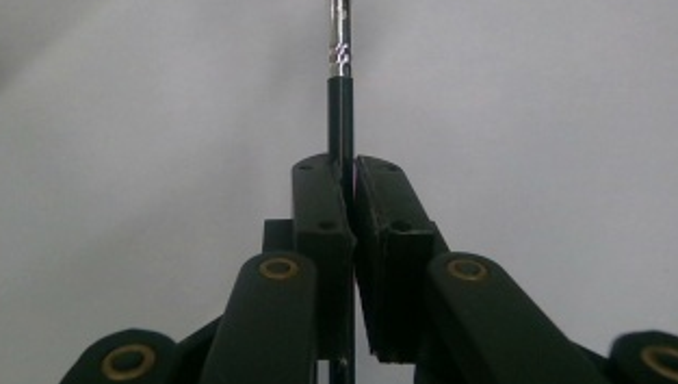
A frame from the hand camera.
In three-dimensional space, how far apart are pixel x=89, y=198 and pixel x=284, y=124? Tell me briefly.
Close to 6 cm.
Do you think pixel x=284, y=124 or pixel x=648, y=148 is closer to the camera? Tell me briefly.
Should be pixel x=284, y=124.
Depth to pixel x=89, y=198, please. Tell me briefly.
12 cm, roughly.
Pixel x=282, y=24 is how far from the camera? Tell me briefly.
14 cm.
If you measured from the camera, would pixel x=648, y=235 or pixel x=232, y=267 be closer? Answer in a sentence.
Pixel x=232, y=267 is the nearer one.
